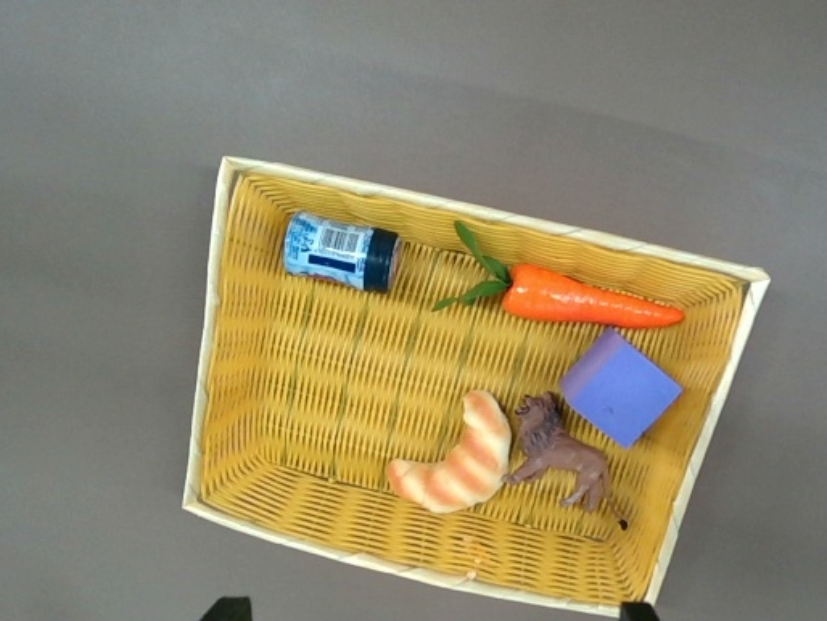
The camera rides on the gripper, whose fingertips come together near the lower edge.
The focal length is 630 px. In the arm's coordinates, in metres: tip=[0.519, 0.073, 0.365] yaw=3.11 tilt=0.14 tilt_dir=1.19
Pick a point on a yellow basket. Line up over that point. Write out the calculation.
Yellow basket: pixel (327, 382)
Where the gripper would land: (485, 357)
Offset right in the picture ≈ -0.133 m
Offset up in the picture ≈ -0.021 m
Picture right, in the arm's axes = (cos(yaw), sin(yaw)) = (cos(3.11), sin(3.11)) = (-1.000, 0.032)
Picture up, in the arm's axes = (-sin(yaw), cos(yaw)) = (-0.032, -1.000)
Move = offset right * picture right + offset up * picture up = -0.133 * (-1.000, 0.032) + (-0.021) * (-0.032, -1.000) = (0.134, 0.017) m
Goal = tip + move = (0.519, 0.073) + (0.134, 0.017) = (0.653, 0.090) m
Length of the move = sqrt(0.134^2 + 0.017^2) = 0.135 m
Already lined up (within 0.02 m)? 0.135 >= 0.02, so no
